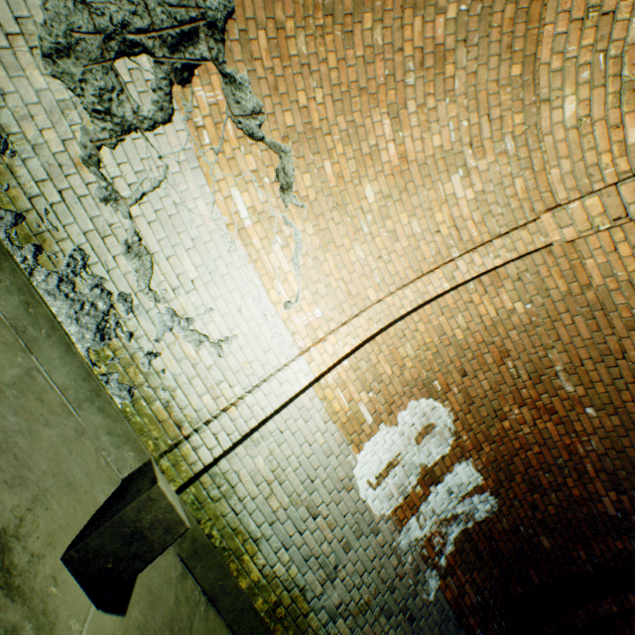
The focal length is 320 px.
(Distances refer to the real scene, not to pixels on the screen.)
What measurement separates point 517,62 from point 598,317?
2.70m

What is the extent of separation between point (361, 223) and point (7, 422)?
11.4 ft

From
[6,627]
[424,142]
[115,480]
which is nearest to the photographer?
[6,627]

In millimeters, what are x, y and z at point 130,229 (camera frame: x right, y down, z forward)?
(-1547, -727, 2627)

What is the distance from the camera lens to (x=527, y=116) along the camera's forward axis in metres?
3.07

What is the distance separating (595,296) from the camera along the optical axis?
3.39m

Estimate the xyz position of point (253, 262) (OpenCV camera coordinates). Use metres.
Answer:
(-0.66, -0.57, 3.28)

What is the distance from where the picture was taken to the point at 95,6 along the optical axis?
2.18m

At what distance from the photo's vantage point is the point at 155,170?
8.82 feet

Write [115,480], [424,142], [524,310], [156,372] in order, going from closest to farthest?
[115,480] → [156,372] → [424,142] → [524,310]

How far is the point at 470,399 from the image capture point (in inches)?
164

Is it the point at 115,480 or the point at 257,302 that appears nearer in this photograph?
the point at 115,480

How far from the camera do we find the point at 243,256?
3.22 metres

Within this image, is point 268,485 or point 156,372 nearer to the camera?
point 156,372

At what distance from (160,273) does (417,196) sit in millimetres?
2889

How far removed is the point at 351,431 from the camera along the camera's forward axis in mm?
3652

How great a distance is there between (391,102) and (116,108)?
2597 millimetres

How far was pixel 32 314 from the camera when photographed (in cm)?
221

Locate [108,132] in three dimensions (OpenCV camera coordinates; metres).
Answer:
(-1.60, -1.42, 2.43)

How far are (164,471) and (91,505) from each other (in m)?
0.52

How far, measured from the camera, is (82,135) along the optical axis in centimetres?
234

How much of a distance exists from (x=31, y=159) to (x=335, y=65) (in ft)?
9.11
